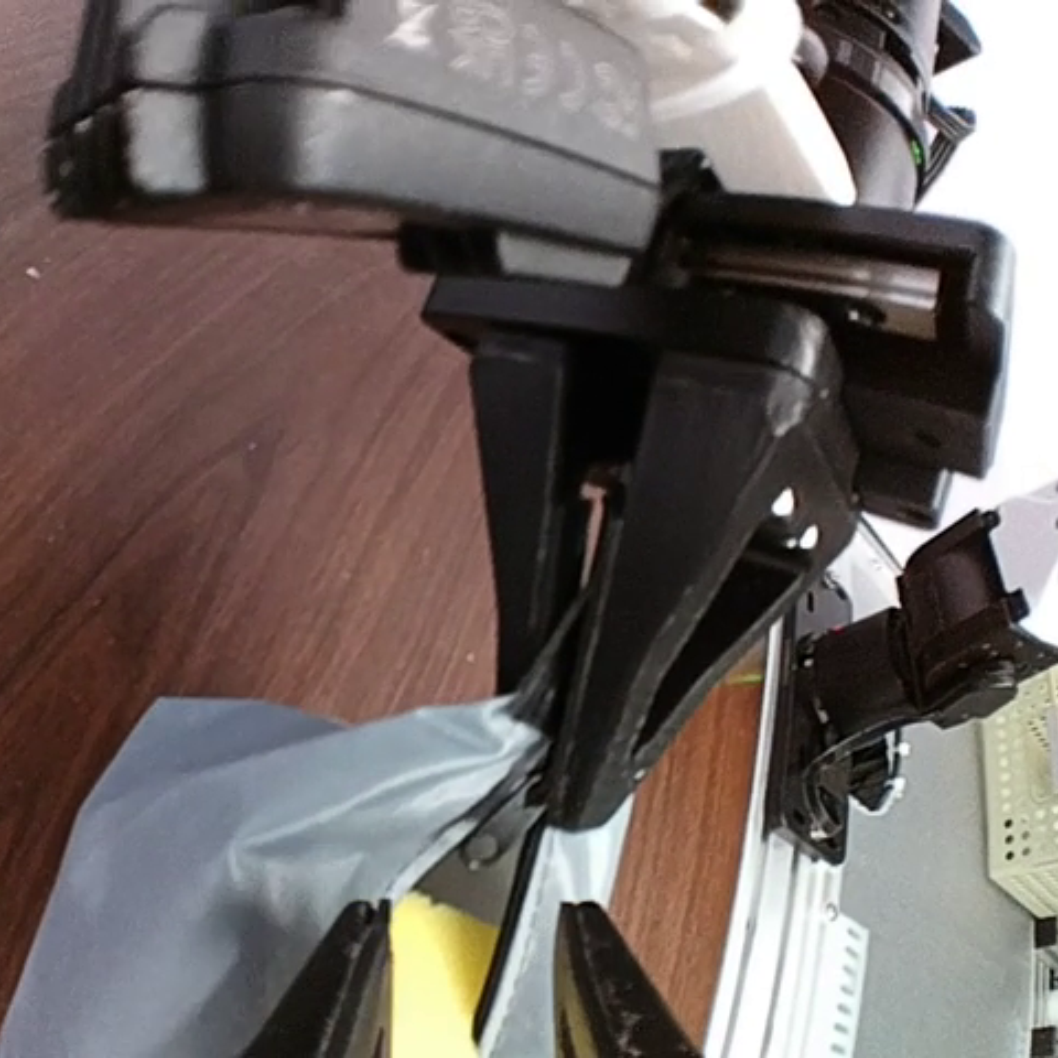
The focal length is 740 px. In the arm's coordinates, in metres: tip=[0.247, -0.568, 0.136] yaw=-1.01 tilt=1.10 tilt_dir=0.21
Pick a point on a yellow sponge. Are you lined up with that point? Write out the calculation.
Yellow sponge: at (439, 946)
Where the gripper would land if it went straight down: (227, 940)
Offset right in the image ≈ 0.008 m
Offset up in the image ≈ 0.000 m
Image right, in the arm's axes = (cos(yaw), sin(yaw)) = (cos(-1.01), sin(-1.01)) = (0.532, -0.847)
Image up, in the arm's axes = (-sin(yaw), cos(yaw)) = (0.847, 0.532)
Move = offset right × image right + offset up × image up = 0.008 × (0.532, -0.847) + 0.000 × (0.847, 0.532) = (0.004, -0.007) m
New position = tip + move = (0.247, -0.568) + (0.004, -0.007) = (0.251, -0.575) m
Length of the move = √(0.004² + (-0.007)²) = 0.008 m
Lined up (within 0.02 m)? 0.008 < 0.02, so yes
